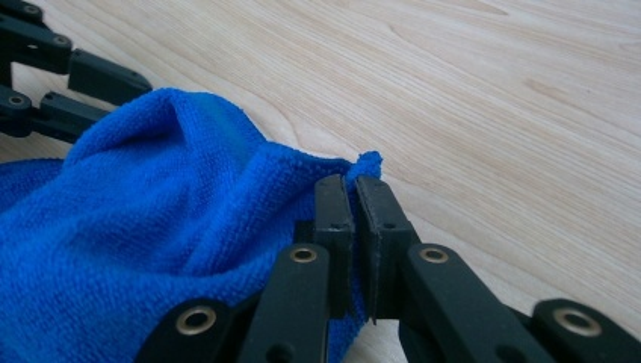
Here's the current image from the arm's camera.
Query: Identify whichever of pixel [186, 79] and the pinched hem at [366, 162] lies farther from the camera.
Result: pixel [186, 79]
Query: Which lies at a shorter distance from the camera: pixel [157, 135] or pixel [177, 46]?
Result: pixel [157, 135]
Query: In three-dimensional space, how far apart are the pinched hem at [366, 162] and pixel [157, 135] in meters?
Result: 0.095 meters
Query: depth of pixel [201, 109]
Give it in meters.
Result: 0.132 meters
